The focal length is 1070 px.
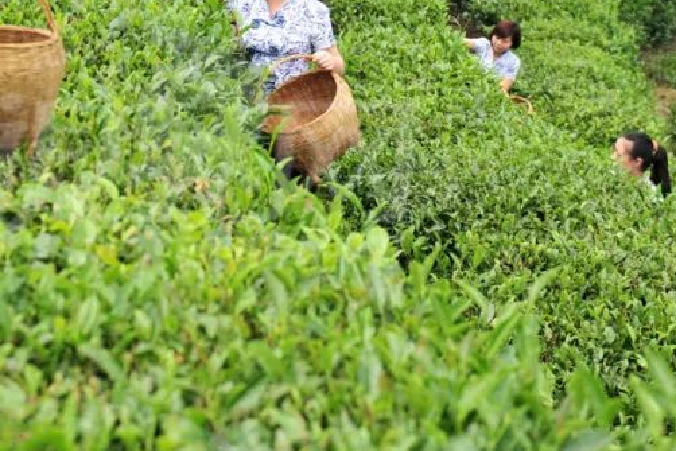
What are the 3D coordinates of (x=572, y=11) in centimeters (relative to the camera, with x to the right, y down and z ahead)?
(261, -240, 1218)

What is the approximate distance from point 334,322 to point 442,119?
3708mm

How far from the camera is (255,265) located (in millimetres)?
2364

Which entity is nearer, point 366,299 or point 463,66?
point 366,299

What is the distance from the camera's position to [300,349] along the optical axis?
7.07 ft

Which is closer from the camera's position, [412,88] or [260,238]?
[260,238]

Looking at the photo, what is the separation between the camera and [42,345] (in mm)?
2016

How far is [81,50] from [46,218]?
5.84 ft

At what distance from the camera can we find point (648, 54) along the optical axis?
50.1 feet

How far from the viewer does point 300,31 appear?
5118mm

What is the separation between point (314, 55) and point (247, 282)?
258 centimetres

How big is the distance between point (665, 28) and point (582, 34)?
14.7 feet

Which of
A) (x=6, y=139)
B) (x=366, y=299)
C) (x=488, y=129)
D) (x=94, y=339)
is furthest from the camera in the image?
(x=488, y=129)

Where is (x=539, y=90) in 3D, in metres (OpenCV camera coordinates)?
(1.80, -1.22, 9.83)

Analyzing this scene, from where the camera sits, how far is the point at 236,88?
4416 millimetres

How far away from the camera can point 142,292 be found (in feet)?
7.13

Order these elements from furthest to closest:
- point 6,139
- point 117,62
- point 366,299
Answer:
point 117,62, point 6,139, point 366,299

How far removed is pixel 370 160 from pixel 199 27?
105 cm

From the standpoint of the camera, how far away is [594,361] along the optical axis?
4370mm

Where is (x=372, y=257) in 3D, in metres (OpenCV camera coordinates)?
(0.08, 0.08, 2.61)

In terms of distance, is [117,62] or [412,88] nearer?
[117,62]

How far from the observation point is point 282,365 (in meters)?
2.00

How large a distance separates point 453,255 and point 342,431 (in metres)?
3.14
